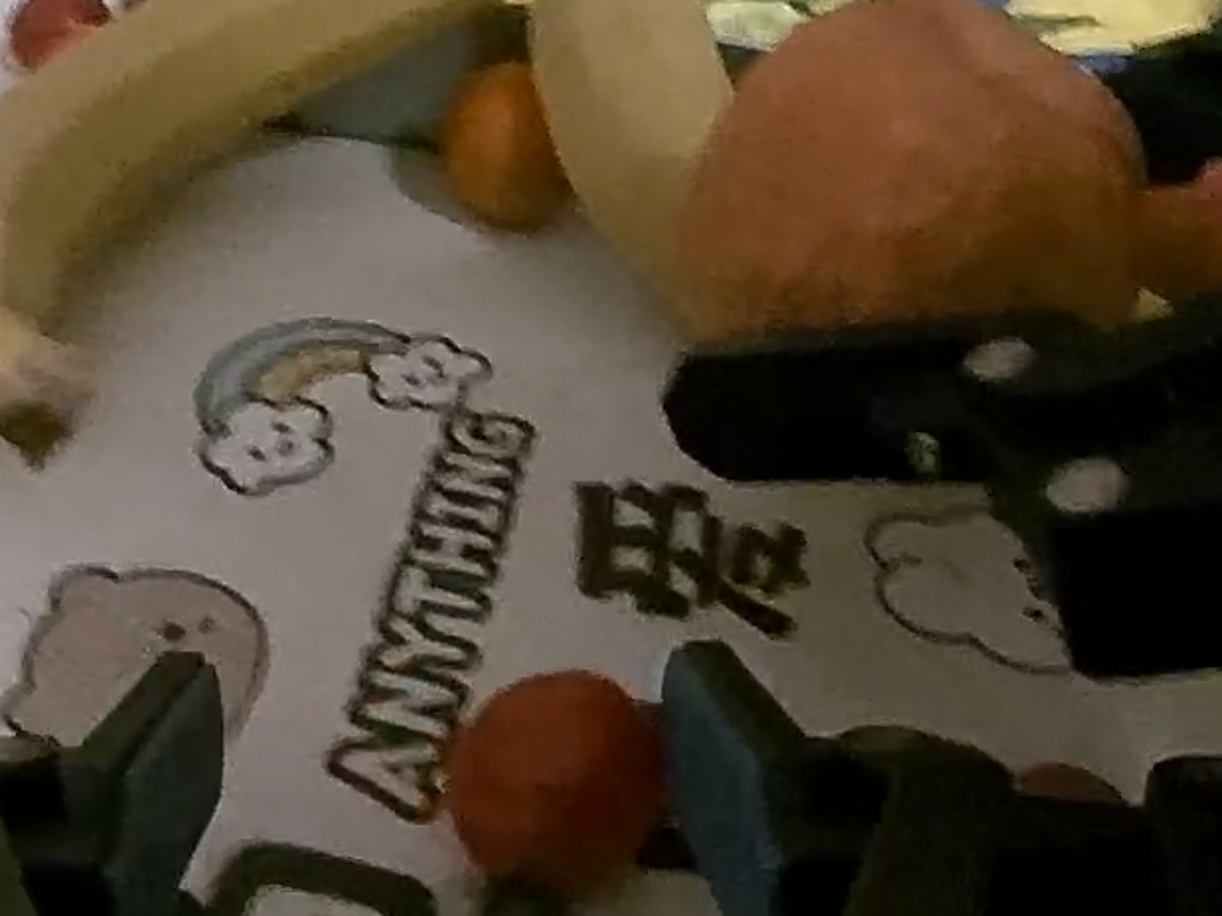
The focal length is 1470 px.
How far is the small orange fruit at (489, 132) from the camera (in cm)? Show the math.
Physical size ≈ 3.3 cm
Endpoints: (473, 78), (520, 231)
Size in the image = √((520 − 473)² + (231 − 78)²) = 160 px
Depth = focal length × physical size ÷ size in the image = 1470 × 3.3 ÷ 160 = 30.3 cm
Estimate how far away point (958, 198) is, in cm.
16.4
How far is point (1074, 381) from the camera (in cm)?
13.4
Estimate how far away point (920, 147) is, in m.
0.167
